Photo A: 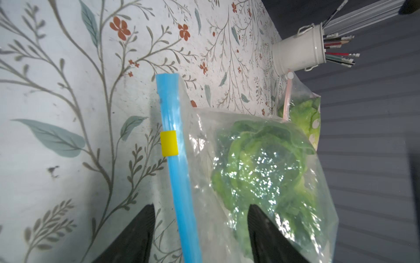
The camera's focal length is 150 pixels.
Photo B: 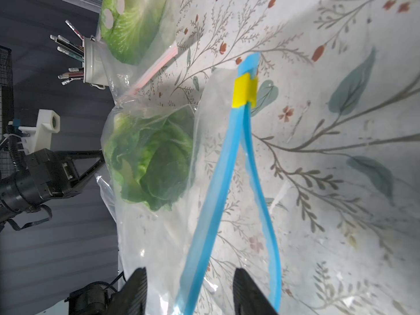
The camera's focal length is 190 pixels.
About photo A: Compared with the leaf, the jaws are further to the right in the image.
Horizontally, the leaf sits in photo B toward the right.
